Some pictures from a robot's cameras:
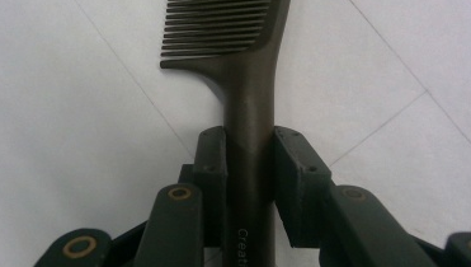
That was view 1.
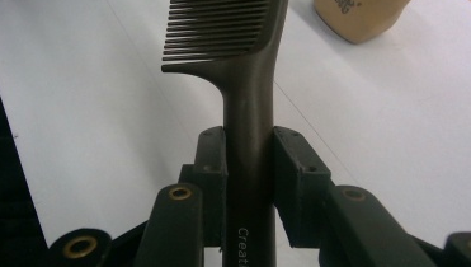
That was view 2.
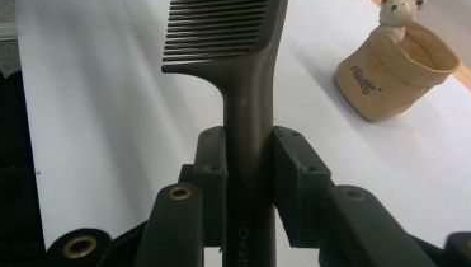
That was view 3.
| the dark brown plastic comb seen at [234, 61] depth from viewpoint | 3.5 inches |
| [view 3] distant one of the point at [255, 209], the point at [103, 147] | The point at [103, 147] |
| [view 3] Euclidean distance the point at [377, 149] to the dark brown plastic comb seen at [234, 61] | 9.6 inches |
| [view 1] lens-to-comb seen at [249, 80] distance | 3.5 inches |
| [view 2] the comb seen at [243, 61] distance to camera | 3.5 inches |
